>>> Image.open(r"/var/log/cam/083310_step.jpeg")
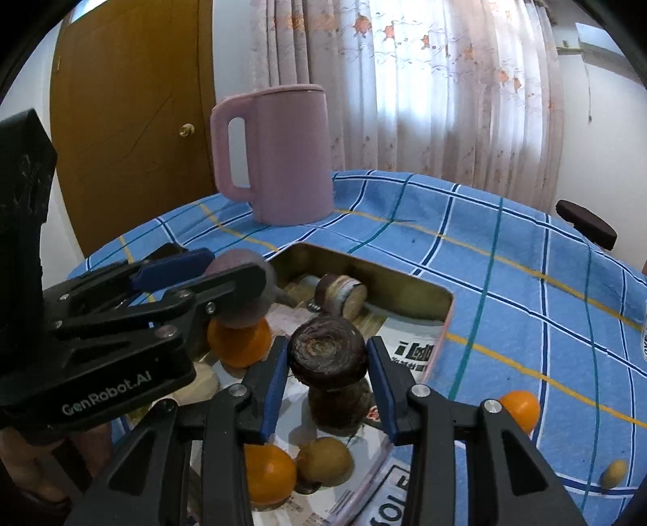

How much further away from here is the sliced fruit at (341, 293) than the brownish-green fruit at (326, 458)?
about 91 millimetres

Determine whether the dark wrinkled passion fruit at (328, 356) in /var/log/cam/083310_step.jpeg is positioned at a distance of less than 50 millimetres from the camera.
no

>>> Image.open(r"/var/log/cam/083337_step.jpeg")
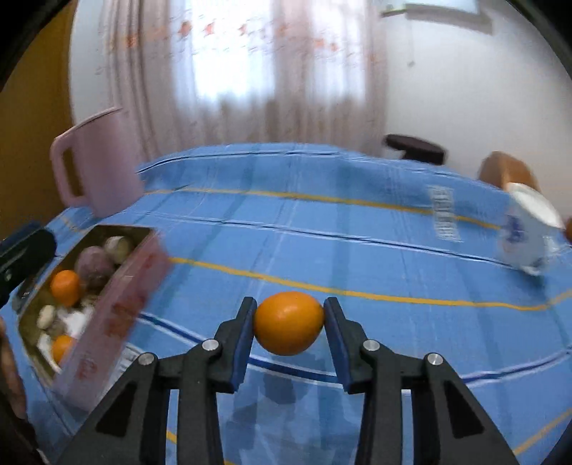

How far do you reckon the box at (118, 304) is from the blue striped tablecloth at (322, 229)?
about 230 millimetres

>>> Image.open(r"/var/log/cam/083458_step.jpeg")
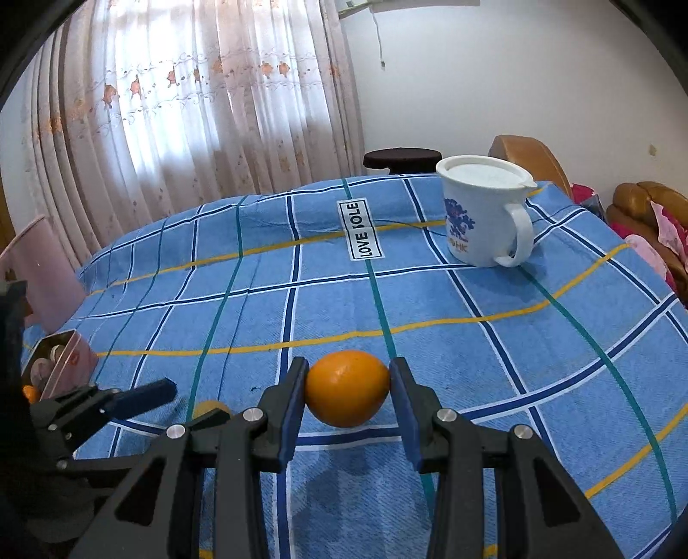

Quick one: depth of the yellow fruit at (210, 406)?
about 137 millimetres

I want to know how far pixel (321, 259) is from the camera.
about 290 millimetres

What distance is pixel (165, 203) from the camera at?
about 964 millimetres

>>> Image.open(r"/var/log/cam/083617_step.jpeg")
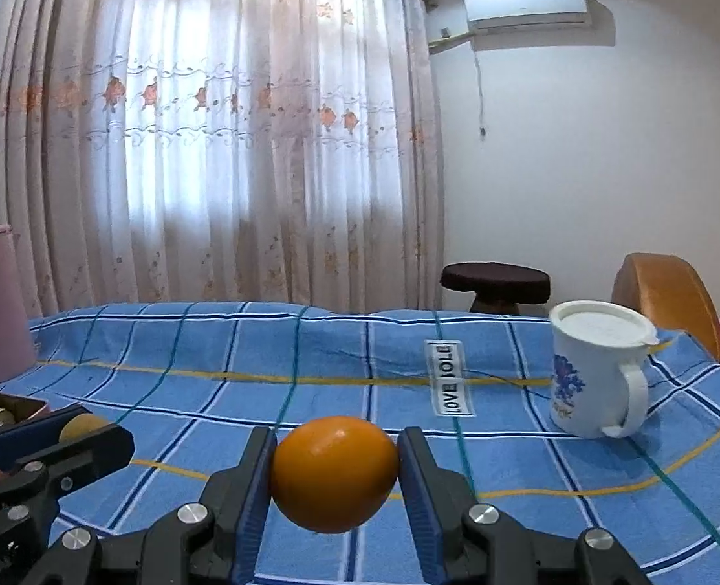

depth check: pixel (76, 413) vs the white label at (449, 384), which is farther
the white label at (449, 384)

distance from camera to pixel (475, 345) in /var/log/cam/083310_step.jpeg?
about 171 millimetres

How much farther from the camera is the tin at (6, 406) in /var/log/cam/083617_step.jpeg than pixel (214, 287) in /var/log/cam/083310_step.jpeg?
152 millimetres

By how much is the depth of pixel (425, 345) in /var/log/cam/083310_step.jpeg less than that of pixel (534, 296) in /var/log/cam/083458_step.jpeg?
26 millimetres

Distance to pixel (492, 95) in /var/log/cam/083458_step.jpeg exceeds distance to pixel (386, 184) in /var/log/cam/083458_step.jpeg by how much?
about 1098 millimetres

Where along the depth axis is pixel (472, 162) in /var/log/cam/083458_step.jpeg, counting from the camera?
about 230 millimetres

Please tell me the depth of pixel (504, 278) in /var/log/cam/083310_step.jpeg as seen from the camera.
about 235 millimetres

